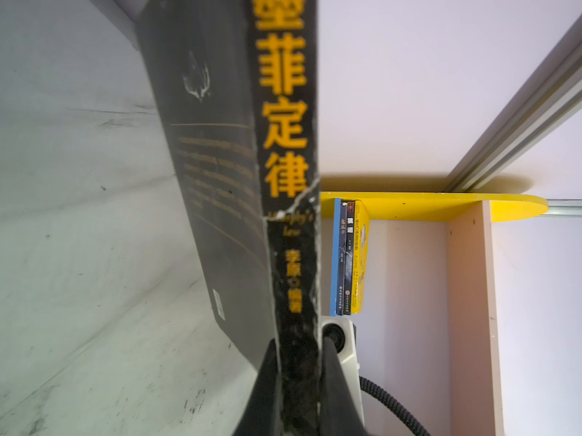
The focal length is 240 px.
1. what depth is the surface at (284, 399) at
That's 65 mm.
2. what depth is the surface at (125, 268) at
That's 211 mm.
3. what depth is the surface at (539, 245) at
That's 552 mm.
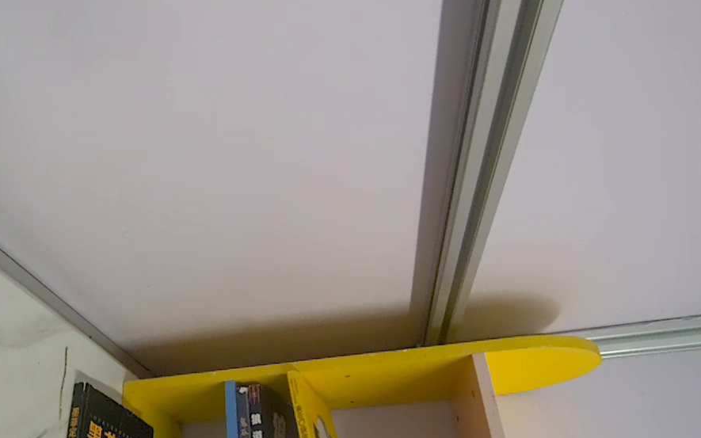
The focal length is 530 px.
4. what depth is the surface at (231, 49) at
That's 316 mm.
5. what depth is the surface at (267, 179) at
That's 421 mm.
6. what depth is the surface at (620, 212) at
That's 543 mm.
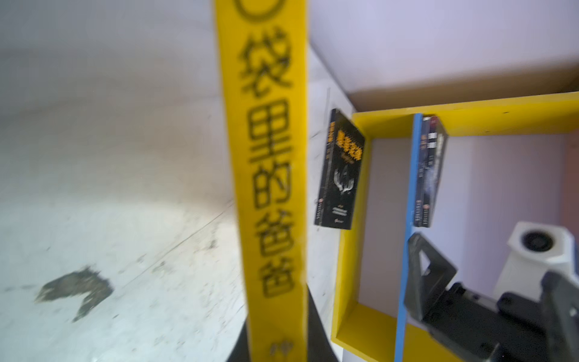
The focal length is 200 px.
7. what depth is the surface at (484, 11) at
That's 265 mm.
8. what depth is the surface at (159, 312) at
That's 155 mm.
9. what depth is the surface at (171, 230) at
That's 158 mm.
